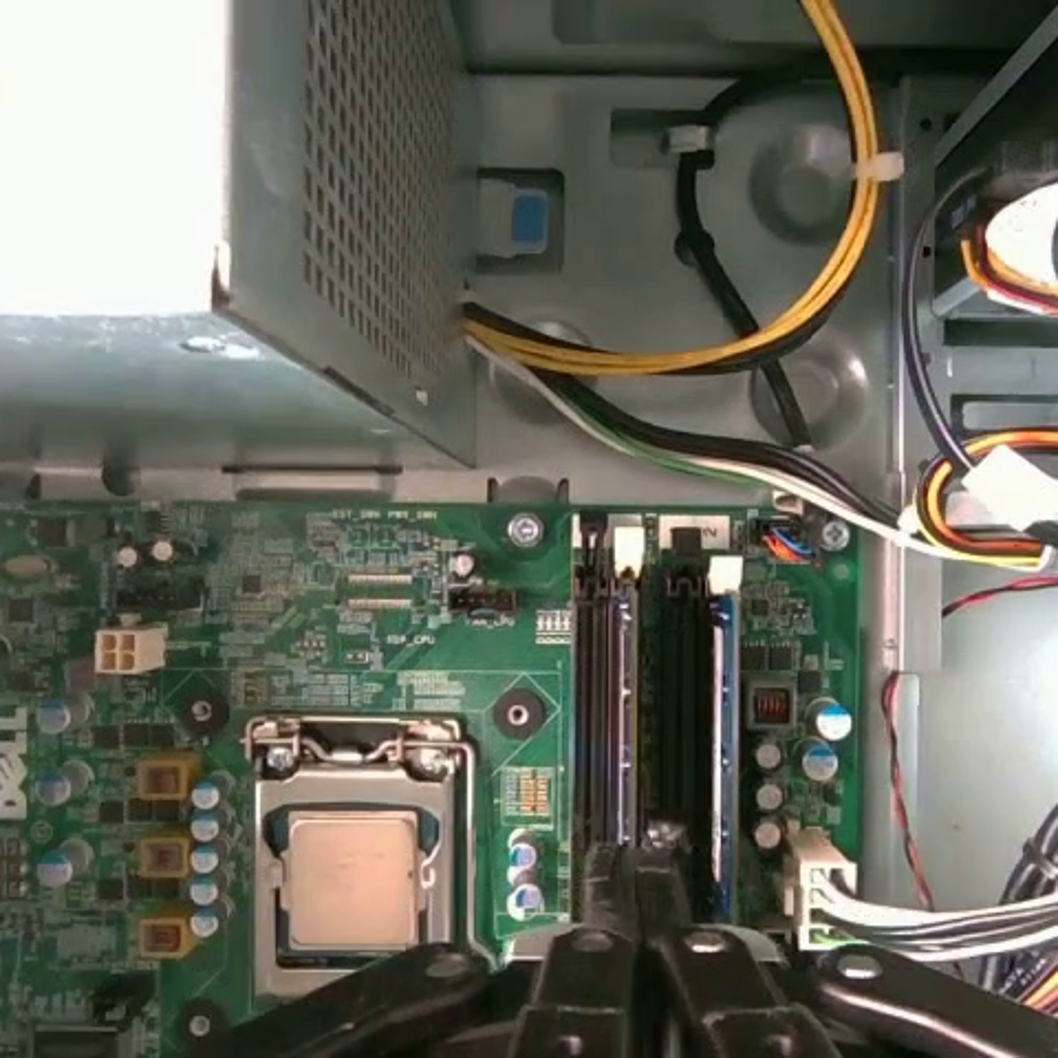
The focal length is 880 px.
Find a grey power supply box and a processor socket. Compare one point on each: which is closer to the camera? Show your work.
Grey power supply box: at (351, 199), depth ≈ 10.2 cm
Processor socket: at (351, 871), depth ≈ 20.0 cm
Compare the depths: 10.2 < 20.0
Closer to the camera: grey power supply box
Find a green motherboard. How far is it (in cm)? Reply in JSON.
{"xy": [78, 662], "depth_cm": 20.5}
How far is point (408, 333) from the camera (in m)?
0.136
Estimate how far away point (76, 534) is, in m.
0.206
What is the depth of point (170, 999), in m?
0.205
